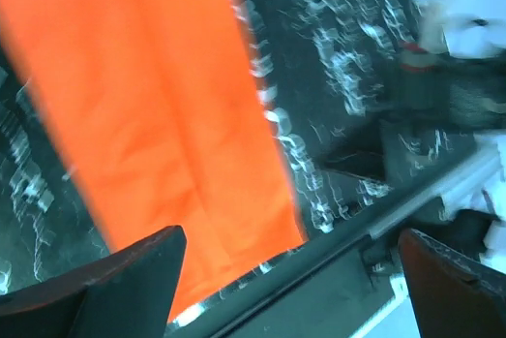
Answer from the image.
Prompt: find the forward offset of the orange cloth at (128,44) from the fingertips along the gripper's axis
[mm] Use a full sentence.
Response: The forward distance from the fingertips along the approach axis to the orange cloth at (128,44) is 273 mm.

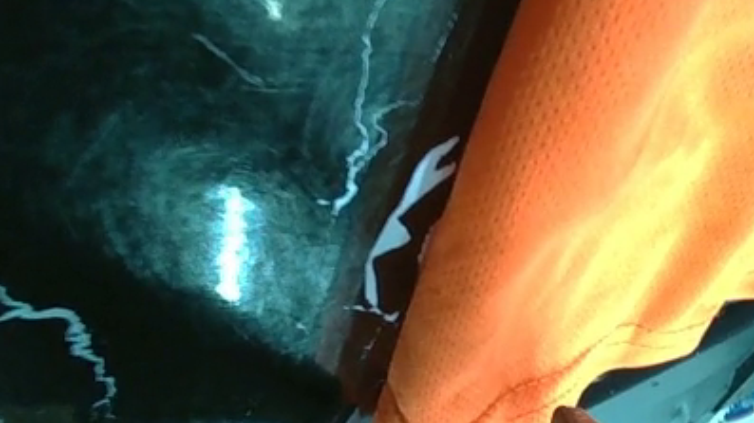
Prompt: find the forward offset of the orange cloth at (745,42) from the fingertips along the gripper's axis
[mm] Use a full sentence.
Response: The forward distance from the fingertips along the approach axis to the orange cloth at (745,42) is 25 mm.

